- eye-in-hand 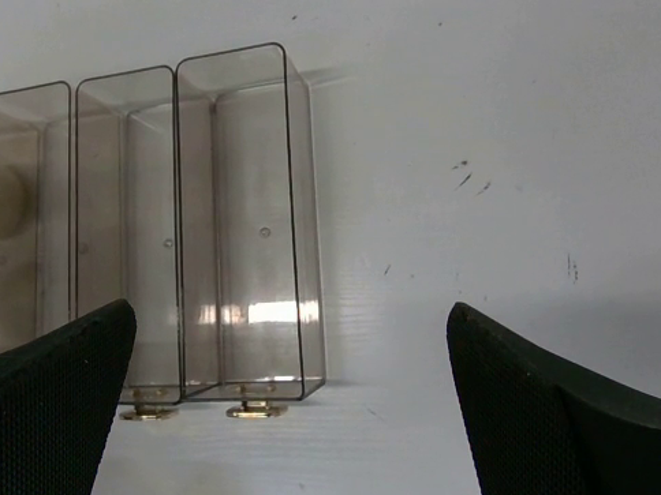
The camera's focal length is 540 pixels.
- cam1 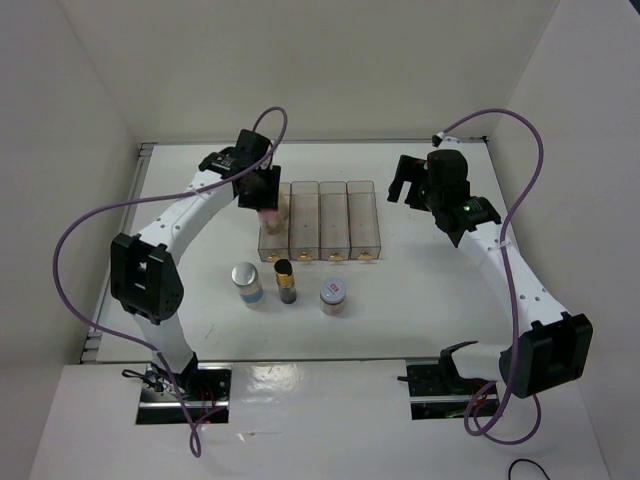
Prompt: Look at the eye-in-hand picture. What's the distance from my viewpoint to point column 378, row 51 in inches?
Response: Point column 378, row 51 sits about 15.4 inches away.

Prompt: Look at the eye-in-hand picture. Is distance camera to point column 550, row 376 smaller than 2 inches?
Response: No.

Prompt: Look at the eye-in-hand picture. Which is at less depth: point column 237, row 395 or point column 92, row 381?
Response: Point column 92, row 381 is in front.

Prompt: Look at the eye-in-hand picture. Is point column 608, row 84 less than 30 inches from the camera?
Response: Yes.

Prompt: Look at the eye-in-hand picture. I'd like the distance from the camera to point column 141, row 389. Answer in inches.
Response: 15.5 inches or so.

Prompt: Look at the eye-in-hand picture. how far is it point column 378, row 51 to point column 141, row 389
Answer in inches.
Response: Roughly 12.0 inches in a straight line.

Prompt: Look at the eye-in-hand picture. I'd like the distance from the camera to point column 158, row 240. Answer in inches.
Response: I'd say 16.2 inches.

